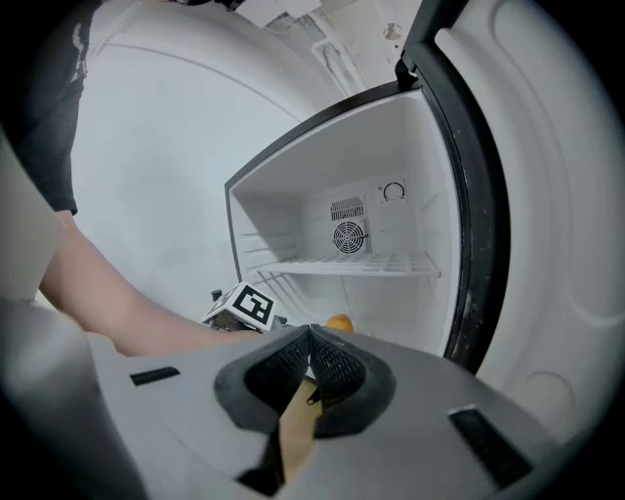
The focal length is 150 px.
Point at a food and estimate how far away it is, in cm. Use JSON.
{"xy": [338, 321], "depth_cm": 30.1}
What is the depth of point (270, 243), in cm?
36.1
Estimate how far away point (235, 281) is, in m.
0.575
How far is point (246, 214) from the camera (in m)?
0.311
